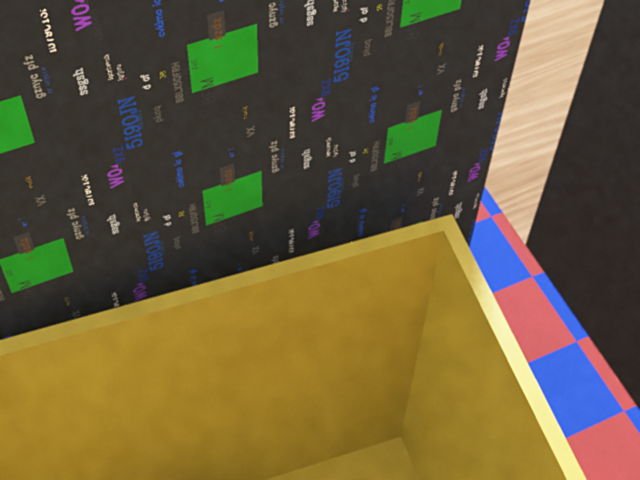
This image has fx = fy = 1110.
Question: What is the depth value of the surface at (243,165)? A rough figure will do. Answer in a sentence.
Answer: I'd say 343 mm.

Question: Tell me if the surface at (78,197) is nearer to the camera than 160 mm.
Answer: no

Question: Checking: how far is the surface at (634,356) from my camera right now? A rough figure will do. Tell me briefly.
Answer: 1030 mm or so.

Question: i need the depth for the surface at (5,451)
A rough figure will do. Tell me briefly.
Answer: Estimated at 390 mm.

